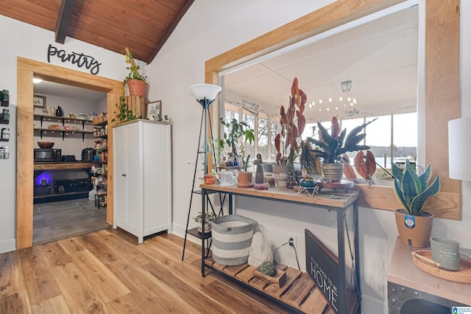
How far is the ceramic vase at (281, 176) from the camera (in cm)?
177.7
